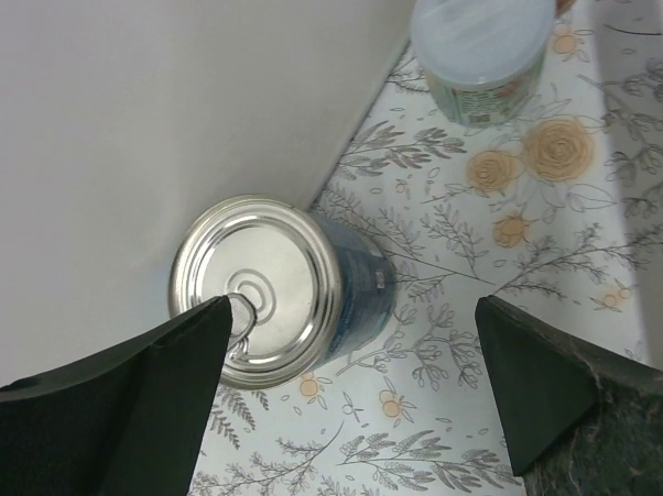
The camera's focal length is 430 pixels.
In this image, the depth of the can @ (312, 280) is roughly 17.9 cm.
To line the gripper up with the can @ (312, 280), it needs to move 1.8 cm to the left.
